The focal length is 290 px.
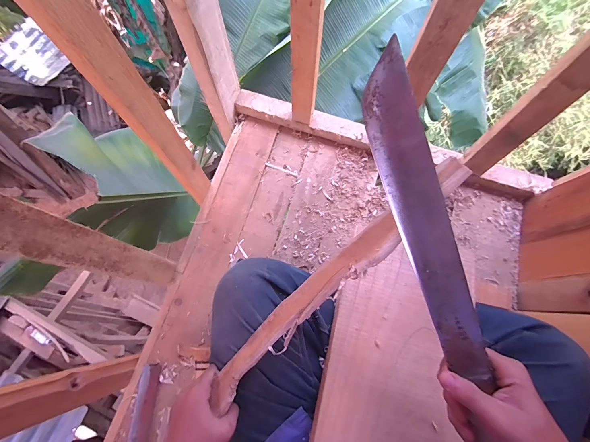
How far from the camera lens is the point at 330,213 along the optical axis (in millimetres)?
663

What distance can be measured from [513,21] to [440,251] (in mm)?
2436

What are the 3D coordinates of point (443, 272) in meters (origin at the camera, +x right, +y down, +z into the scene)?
(0.134, 0.047, 0.262)

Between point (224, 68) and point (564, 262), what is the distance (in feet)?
2.374

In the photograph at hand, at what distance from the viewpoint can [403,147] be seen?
251mm

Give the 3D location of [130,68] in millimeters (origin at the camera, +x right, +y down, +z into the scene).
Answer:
(-201, -187, 355)

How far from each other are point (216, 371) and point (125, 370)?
0.261m

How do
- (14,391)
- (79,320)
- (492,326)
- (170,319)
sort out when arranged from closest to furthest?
(14,391) < (492,326) < (170,319) < (79,320)

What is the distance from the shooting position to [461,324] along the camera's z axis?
0.873ft

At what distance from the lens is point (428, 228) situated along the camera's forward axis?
0.845ft

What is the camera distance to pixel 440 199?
0.250 m

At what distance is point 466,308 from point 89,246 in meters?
0.433

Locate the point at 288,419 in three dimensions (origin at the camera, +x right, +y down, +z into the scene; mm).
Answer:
(-8, 262, 381)

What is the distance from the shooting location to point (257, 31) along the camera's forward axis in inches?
47.99

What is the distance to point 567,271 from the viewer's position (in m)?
0.483

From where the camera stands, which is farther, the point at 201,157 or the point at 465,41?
the point at 201,157

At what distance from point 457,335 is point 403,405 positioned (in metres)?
0.168

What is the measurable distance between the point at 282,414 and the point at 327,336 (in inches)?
4.50

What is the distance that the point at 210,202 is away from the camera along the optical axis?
2.158 feet

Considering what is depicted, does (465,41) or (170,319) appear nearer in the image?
(170,319)

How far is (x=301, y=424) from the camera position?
0.380m

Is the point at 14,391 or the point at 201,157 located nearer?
the point at 14,391

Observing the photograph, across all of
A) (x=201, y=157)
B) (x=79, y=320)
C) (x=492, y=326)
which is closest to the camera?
(x=492, y=326)
